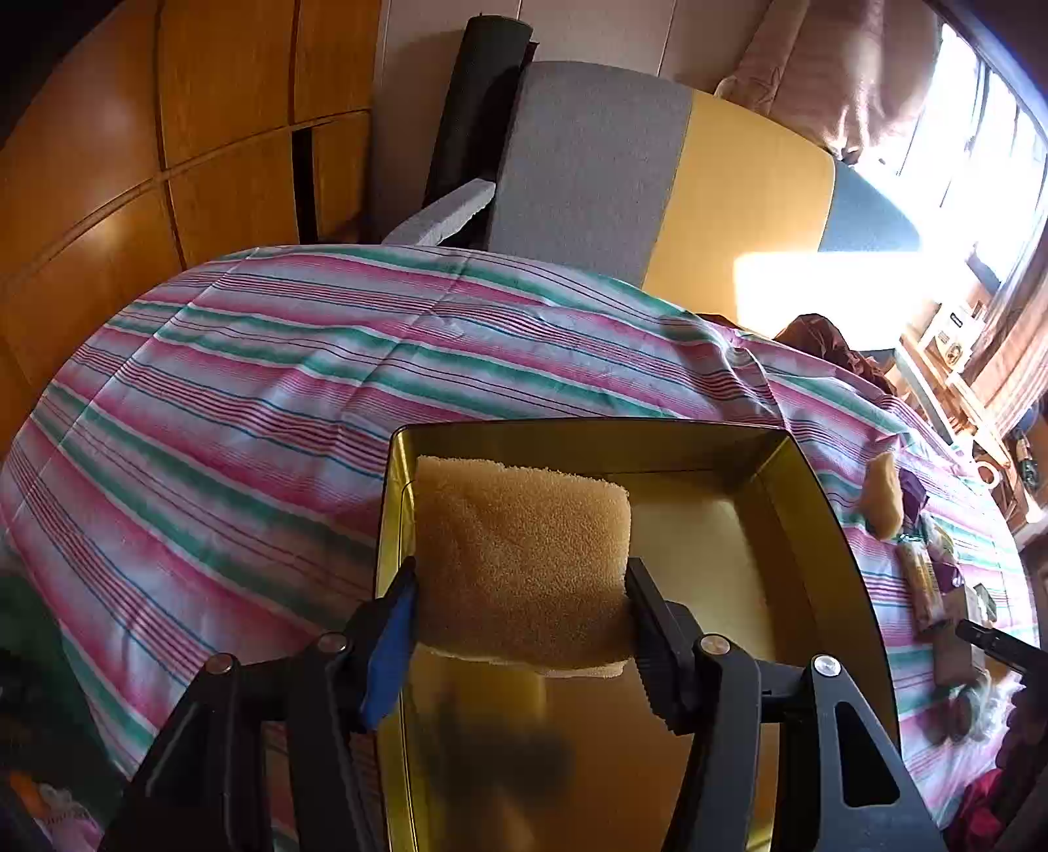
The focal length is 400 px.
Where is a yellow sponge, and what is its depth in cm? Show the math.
Position in the image: (522, 554)
Edges: (416, 561), (624, 571)
Size in the image = √((624 - 416)² + (571 - 561)²) = 208 px
Actual size ≈ 5.7 cm
Depth = focal length × actual size / size in the image = 400 × 5.7 / 208 = 11.0 cm
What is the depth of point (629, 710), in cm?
18.0
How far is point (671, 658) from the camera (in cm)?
7.1
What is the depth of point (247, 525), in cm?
21.4
